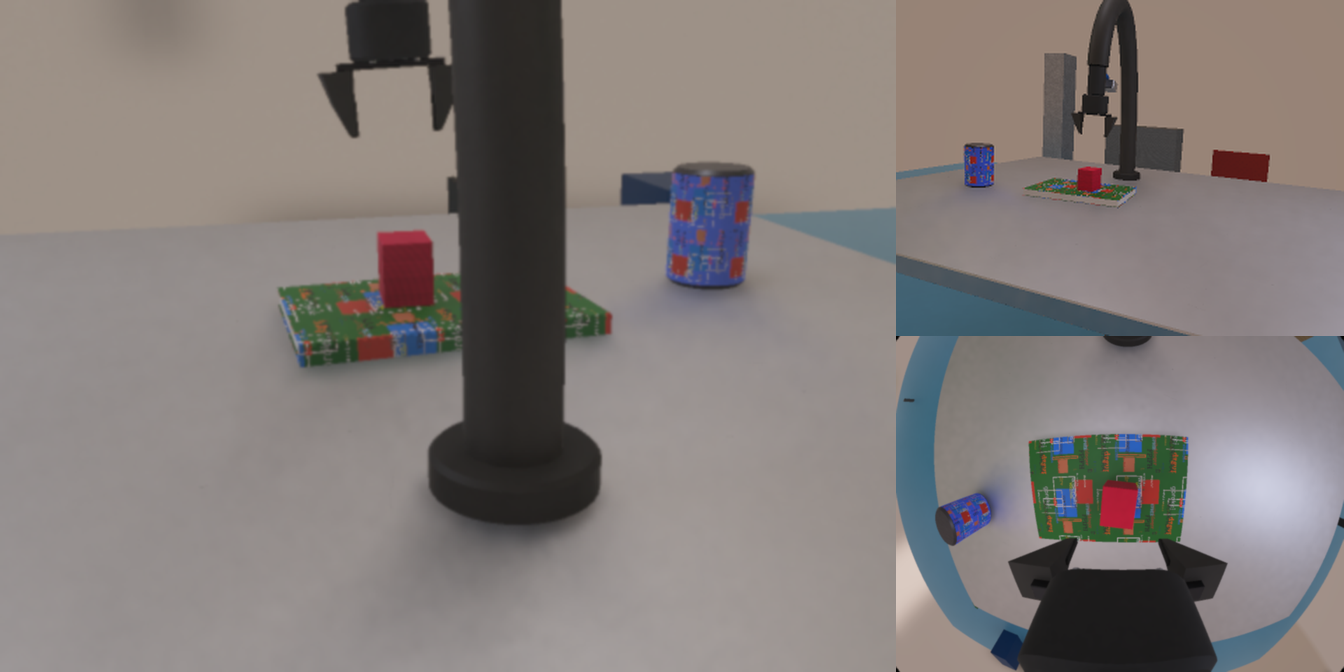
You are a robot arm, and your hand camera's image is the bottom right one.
From the lens, the spot at pixel column 1218, row 416 is about 22.8 cm away.
From the lens, the book at column 1100, row 460 is about 24.1 cm away.
From the lens, the block at column 1118, row 504 is about 20.3 cm away.
From the lens, the spot at pixel column 993, row 458 is about 26.0 cm away.
From the lens, the can at column 962, row 518 is about 20.9 cm away.
From the lens, the spot at pixel column 1002, row 600 is about 37.2 cm away.
Along the camera's viewing axis, the spot at pixel column 1092, row 493 is 25.5 cm out.
